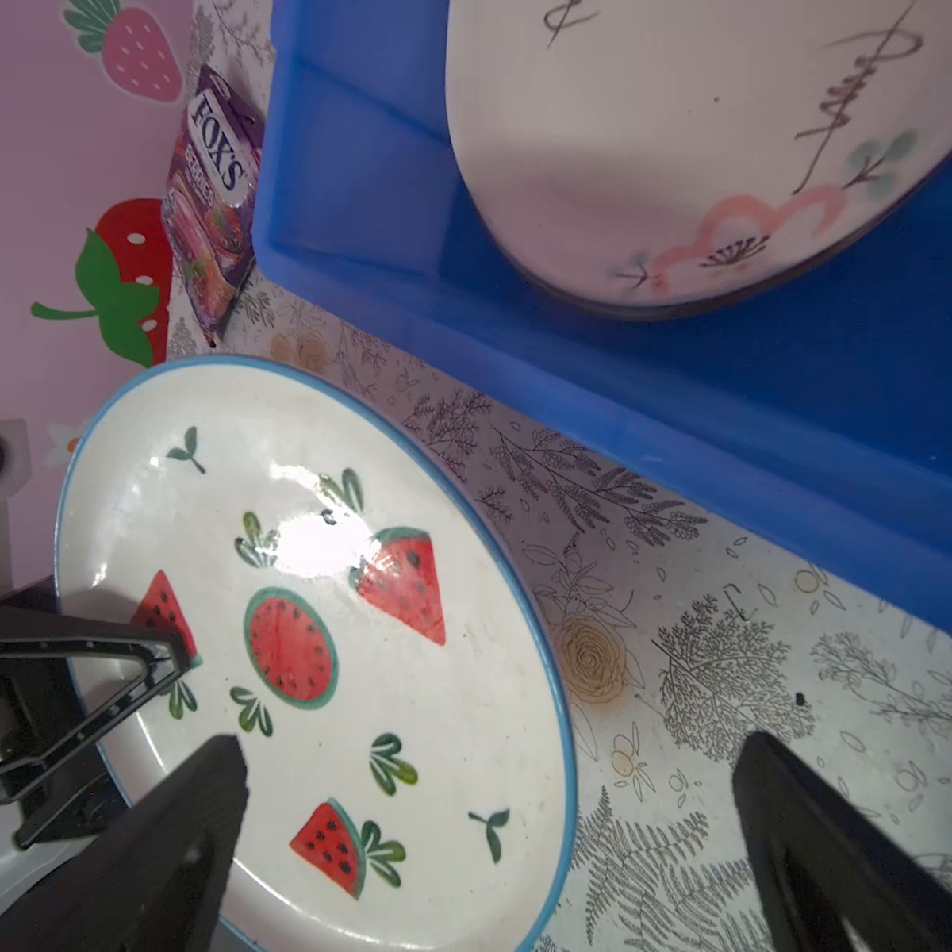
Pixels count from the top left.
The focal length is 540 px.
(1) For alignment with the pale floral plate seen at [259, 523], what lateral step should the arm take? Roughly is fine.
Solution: Compared with the fingertips, the pale floral plate seen at [259, 523] sits off to the side by 8 cm left.
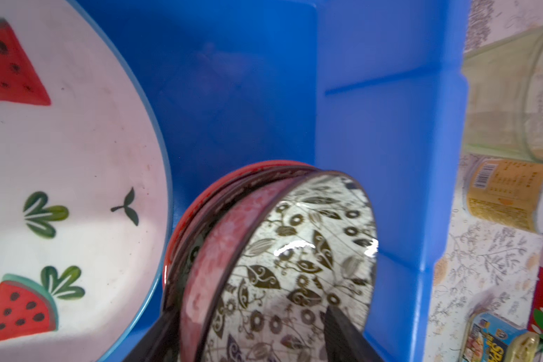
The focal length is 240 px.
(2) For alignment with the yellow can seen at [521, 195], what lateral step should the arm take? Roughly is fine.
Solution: Compared with the fingertips, the yellow can seen at [521, 195] sits off to the side by 27 cm right.
